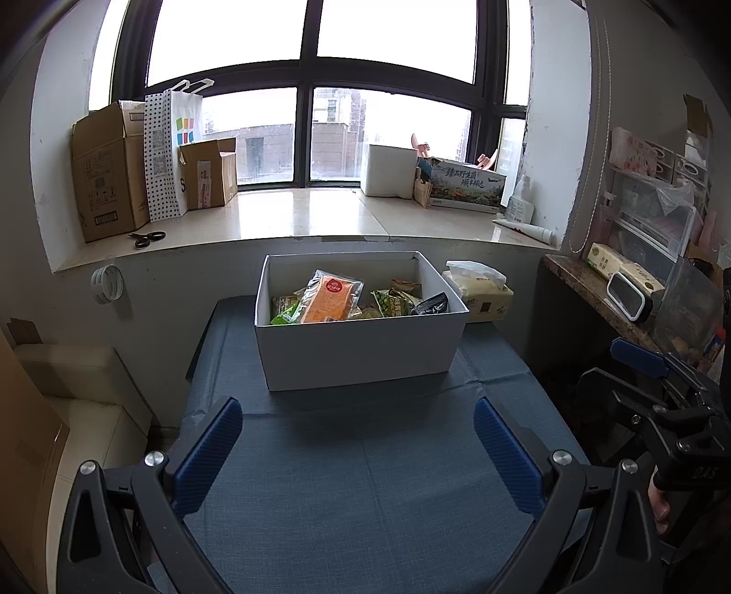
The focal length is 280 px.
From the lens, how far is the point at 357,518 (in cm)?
24.9

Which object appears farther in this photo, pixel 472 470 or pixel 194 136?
pixel 194 136

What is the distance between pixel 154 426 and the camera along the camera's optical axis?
79.2 centimetres

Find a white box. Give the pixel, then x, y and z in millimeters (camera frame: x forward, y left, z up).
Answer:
[361,347], at (366, -1, -41)

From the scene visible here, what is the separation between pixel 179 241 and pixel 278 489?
521 mm

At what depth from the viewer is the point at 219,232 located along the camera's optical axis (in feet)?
1.778

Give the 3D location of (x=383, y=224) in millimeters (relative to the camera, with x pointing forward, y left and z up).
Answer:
(632, -53, 216)

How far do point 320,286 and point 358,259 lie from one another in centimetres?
10.6

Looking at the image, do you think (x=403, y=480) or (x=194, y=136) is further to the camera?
(x=194, y=136)

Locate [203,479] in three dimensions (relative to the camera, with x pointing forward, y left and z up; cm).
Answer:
(7.1, 5.2, -5.4)

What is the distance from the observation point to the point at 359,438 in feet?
1.100

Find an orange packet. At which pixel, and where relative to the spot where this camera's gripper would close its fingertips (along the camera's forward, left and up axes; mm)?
[327,302], offset (300, 51, 57)

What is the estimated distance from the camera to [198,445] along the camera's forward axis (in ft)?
0.242

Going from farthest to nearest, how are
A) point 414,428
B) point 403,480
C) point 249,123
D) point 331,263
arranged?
point 249,123
point 331,263
point 414,428
point 403,480

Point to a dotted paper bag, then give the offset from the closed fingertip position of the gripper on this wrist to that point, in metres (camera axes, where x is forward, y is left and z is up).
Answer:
[172,151], offset (0.410, 0.517, 0.489)

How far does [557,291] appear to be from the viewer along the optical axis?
0.762 metres

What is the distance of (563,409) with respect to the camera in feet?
2.928

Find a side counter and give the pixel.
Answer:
(603, 297)

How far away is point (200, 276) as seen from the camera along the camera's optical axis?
0.528 m

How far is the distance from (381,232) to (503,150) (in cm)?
79.3

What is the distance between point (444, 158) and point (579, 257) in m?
0.682

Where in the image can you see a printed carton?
[466, 185]

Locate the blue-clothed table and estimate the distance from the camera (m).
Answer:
(366,480), 0.289 m
